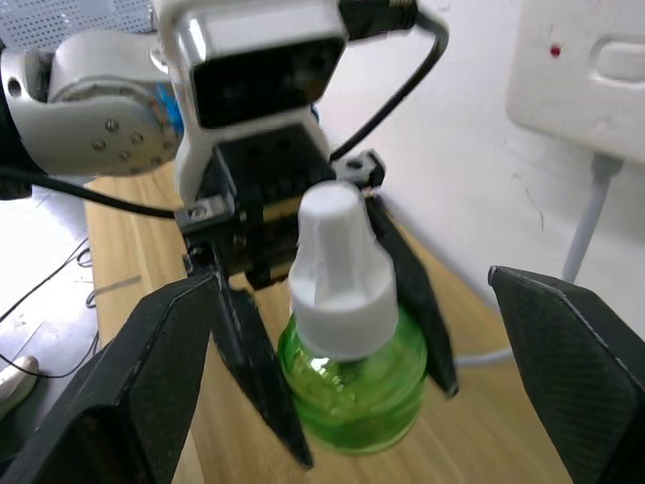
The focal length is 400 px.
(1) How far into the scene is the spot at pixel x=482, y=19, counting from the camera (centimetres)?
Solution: The distance between the lens and the spot at pixel x=482, y=19 is 28 centimetres.
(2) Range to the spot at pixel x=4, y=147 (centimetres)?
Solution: The spot at pixel x=4, y=147 has a depth from the camera of 18 centimetres.
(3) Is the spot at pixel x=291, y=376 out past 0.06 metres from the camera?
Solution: Yes.
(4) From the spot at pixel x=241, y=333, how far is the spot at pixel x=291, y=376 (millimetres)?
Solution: The distance separating the spot at pixel x=241, y=333 and the spot at pixel x=291, y=376 is roughly 21 millimetres.
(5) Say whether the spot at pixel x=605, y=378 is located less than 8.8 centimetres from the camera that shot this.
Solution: Yes.
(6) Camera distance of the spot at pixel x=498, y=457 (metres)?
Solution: The distance from the camera to the spot at pixel x=498, y=457 is 0.26 metres.
